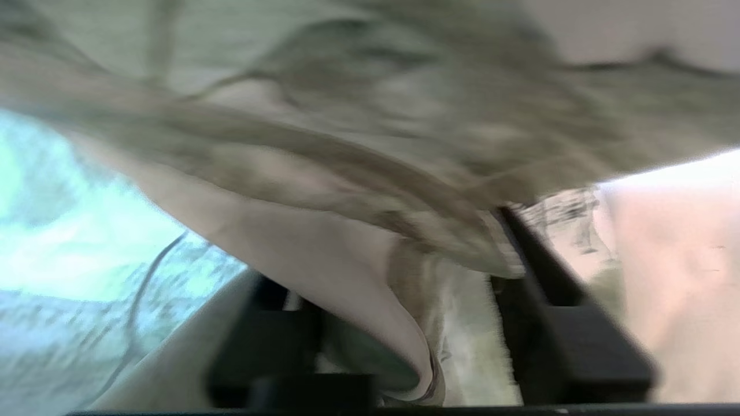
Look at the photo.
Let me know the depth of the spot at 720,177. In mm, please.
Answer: About 179mm
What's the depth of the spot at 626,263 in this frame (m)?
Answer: About 0.199m
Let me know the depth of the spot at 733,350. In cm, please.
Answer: About 16.5cm
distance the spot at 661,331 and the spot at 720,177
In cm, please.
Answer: About 8.1cm
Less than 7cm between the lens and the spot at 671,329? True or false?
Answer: False
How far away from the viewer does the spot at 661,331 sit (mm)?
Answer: About 182mm
